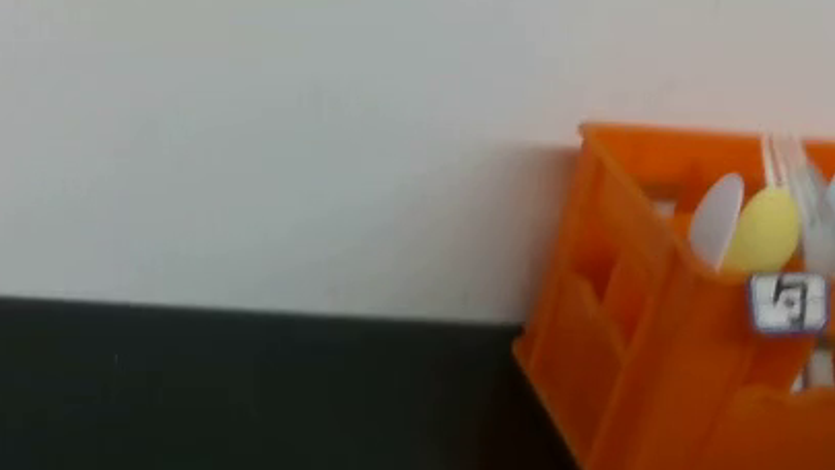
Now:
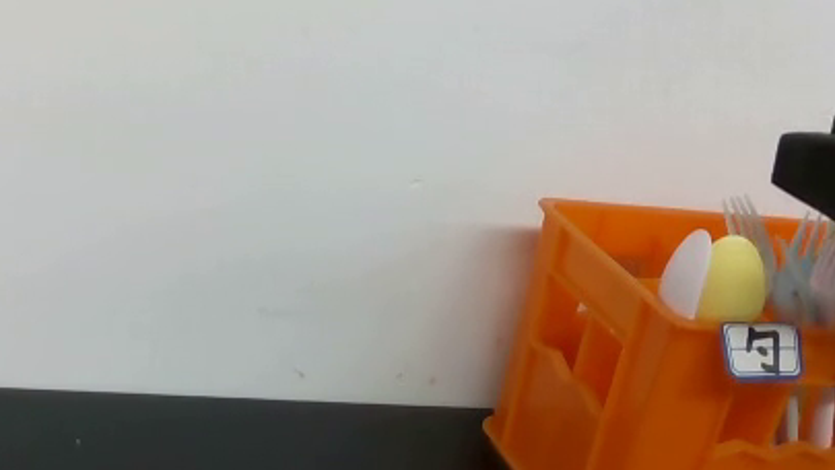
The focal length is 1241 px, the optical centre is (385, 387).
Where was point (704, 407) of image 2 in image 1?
[727, 355]
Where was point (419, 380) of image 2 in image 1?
[450, 298]
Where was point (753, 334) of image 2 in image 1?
[781, 286]
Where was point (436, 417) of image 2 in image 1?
[465, 335]
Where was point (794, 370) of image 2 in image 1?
[820, 320]
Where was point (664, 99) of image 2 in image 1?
[712, 22]
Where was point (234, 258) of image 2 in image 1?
[268, 178]
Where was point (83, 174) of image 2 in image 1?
[118, 93]
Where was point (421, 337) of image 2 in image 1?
[453, 256]
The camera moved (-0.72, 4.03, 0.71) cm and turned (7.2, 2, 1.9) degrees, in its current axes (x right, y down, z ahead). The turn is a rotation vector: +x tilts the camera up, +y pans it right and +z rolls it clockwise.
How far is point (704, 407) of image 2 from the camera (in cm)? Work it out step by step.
Match in image 1: (727, 355)
Lens distortion: small
Corrected for the turn = (727, 355) rotated by (-7.2, -2, -1.9) degrees = (683, 500)
Shift in y = 500 - 407 = 93 px
Pixels from centre = 500 - 387 = 113 px
Depth = (focal length * move down - pixels from centre * move ahead) / shift = (1241 * 4.03 - 113 * 0.71) / 93 = (5001.23 - 80.23) / 93 = 4921 / 93 = 52.9 cm
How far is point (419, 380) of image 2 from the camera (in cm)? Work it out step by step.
Match in image 1: (450, 298)
Lens distortion: small
Corrected for the turn = (450, 298) rotated by (-7.2, -2, -1.9) degrees = (406, 453)
Shift in y = 453 - 380 = 73 px
Pixels from centre = 453 - 387 = 66 px
Depth = (focal length * move down - pixels from centre * move ahead) / shift = (1241 * 4.03 - 66 * 0.71) / 73 = (5001.23 - 46.86) / 73 = 4954.37 / 73 = 67.9 cm
